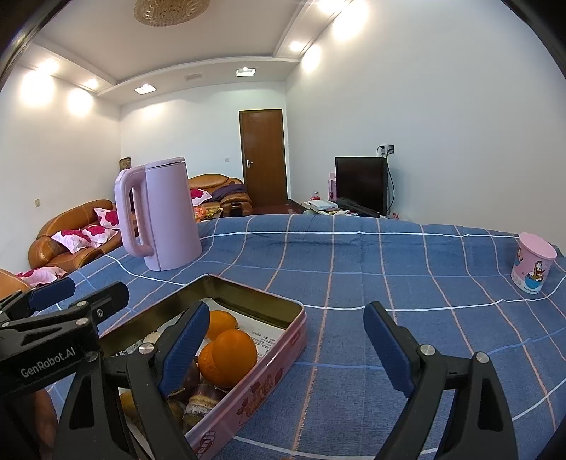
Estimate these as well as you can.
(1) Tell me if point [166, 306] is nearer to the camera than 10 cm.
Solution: No
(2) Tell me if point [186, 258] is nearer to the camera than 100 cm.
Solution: Yes
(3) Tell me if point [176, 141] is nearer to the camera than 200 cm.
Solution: No
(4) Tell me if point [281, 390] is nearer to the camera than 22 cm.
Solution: Yes
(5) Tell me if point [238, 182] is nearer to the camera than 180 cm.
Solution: No
